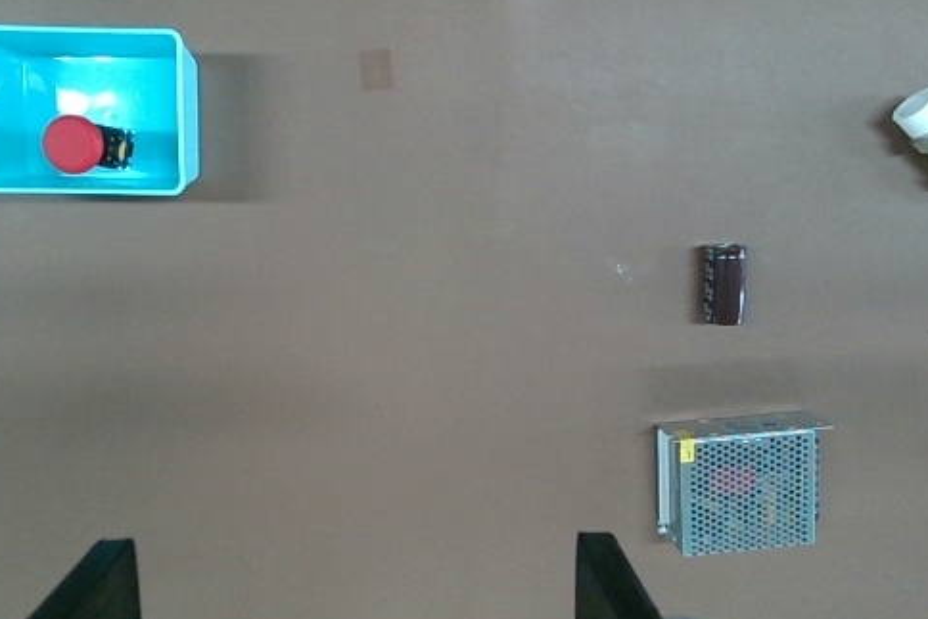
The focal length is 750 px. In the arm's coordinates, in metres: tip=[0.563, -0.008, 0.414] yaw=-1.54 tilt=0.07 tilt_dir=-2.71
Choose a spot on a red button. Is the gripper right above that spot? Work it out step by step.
Red button: pixel (71, 138)
Spot straight below the gripper: (380, 269)
Gap right in the picture ≈ -0.199 m
Gap up in the picture ≈ 0.102 m
Picture right, in the arm's axes = (cos(yaw), sin(yaw)) = (cos(-1.54), sin(-1.54)) = (0.031, -1.000)
Picture up, in the arm's axes = (-sin(yaw), cos(yaw)) = (1.000, 0.031)
Move = gap right × picture right + gap up × picture up = -0.199 × (0.031, -1.000) + 0.102 × (1.000, 0.031) = (0.096, 0.202) m
Target = tip + move = (0.563, -0.008) + (0.096, 0.202) = (0.659, 0.194) m
Length of the move = √(0.096² + 0.202²) = 0.224 m
Lined up (within 0.02 m)? 0.224 ≥ 0.02, so no
